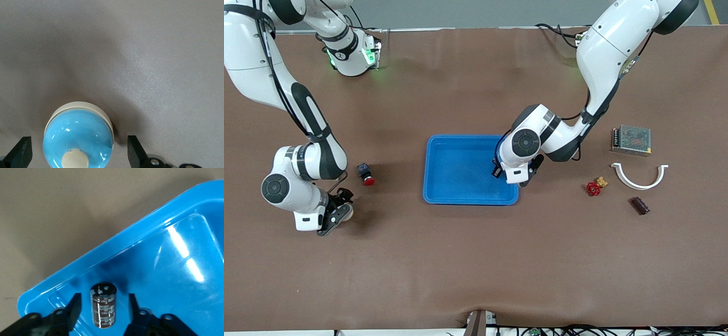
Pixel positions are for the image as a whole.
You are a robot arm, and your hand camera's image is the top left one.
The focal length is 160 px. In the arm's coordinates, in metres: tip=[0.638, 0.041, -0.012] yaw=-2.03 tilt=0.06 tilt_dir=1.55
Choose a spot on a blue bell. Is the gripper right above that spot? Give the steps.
Blue bell: at (78, 148)
Spot straight below the gripper: (79, 138)
Offset right in the picture ≈ 0.005 m
Offset up in the picture ≈ 0.016 m, ignoring height (the point only appears below the landing spot because of the viewpoint)
Picture right, in the arm's axes = (cos(yaw), sin(yaw)) = (cos(-2.03), sin(-2.03)) = (-0.443, -0.896)
Picture up, in the arm's axes = (-sin(yaw), cos(yaw)) = (0.896, -0.443)
Move = offset right × picture right + offset up × picture up = 0.005 × (-0.443, -0.896) + 0.016 × (0.896, -0.443) = (0.012, -0.012) m
New position = tip + move = (0.638, 0.041) + (0.012, -0.012) = (0.650, 0.029) m
Distance to move = √(0.012² + (-0.012)²) = 0.017 m
Lined up (within 0.02 m)? 0.017 < 0.02, so yes
